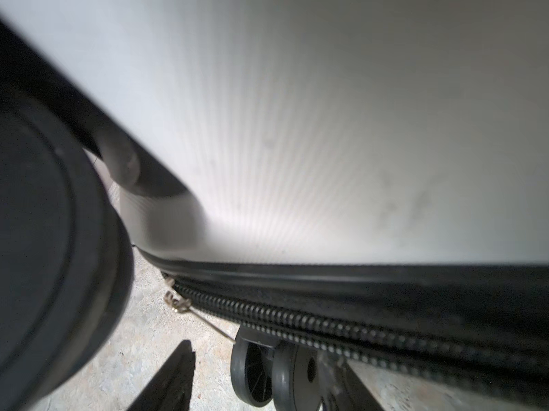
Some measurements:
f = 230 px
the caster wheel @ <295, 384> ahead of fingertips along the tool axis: 12 mm.
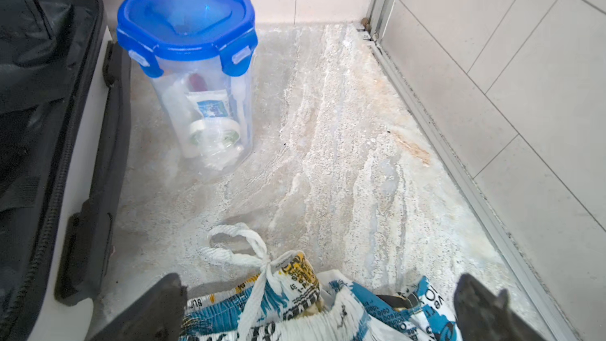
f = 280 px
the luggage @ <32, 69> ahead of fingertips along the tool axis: 239 mm.
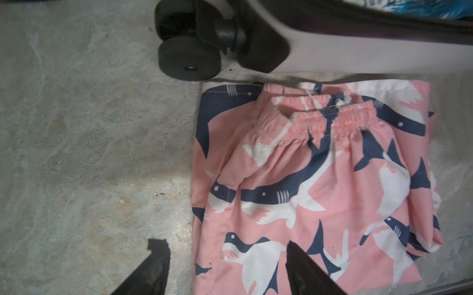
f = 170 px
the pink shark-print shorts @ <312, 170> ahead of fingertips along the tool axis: 79 mm.
